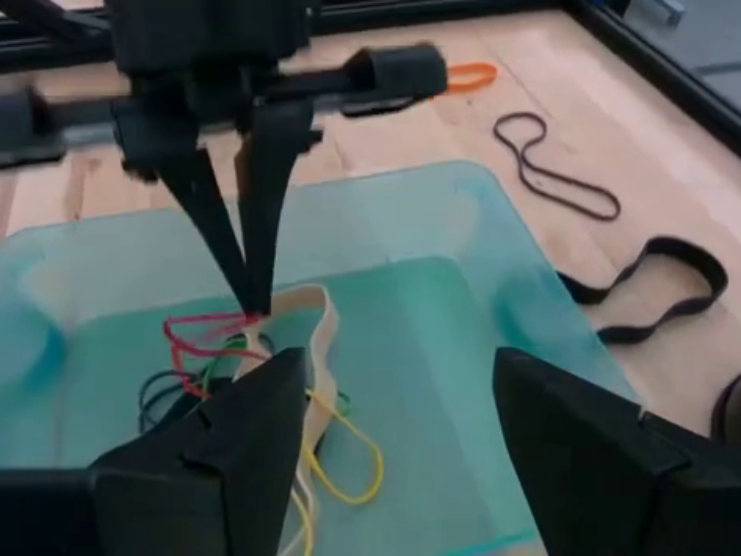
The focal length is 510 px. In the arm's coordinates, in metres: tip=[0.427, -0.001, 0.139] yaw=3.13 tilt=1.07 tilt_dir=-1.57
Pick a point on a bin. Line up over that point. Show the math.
Bin: at (503, 245)
Going straight down, the gripper lands at: (379, 540)
Gap right in the image: about 0.068 m
Gap up in the image: about 0.133 m
Image right, in the arm's axes = (cos(yaw), sin(yaw)) = (cos(3.13), sin(3.13)) = (-1.000, 0.012)
Image up, in the arm's axes = (-sin(yaw), cos(yaw)) = (-0.012, -1.000)
Move = gap right * image right + gap up * image up = 0.068 * (-1.000, 0.012) + 0.133 * (-0.012, -1.000) = (-0.070, -0.132) m
Target = tip + move = (0.427, -0.001) + (-0.070, -0.132) = (0.357, -0.133) m
Distance to move = sqrt((-0.070)^2 + (-0.132)^2) = 0.149 m
Lined up before the move (within 0.02 m)? 0.149 >= 0.02, so no
